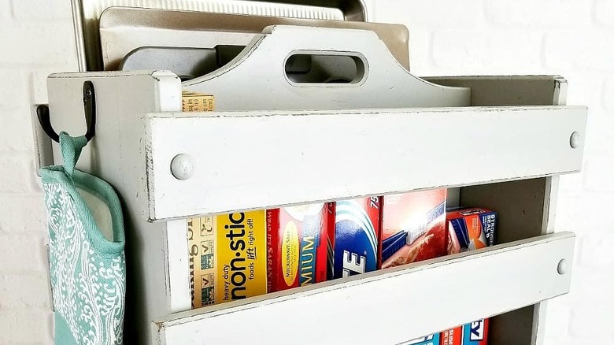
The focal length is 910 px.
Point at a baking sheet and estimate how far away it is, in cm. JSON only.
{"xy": [212, 31], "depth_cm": 105.3}
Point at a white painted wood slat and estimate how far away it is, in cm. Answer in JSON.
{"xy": [350, 153], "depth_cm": 84.8}
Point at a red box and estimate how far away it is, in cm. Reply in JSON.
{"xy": [297, 245], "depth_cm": 93.1}
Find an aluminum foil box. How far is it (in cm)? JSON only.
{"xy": [412, 228], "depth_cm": 102.1}
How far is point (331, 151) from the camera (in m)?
0.838
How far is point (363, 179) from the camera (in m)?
0.859
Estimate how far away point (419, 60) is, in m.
1.363
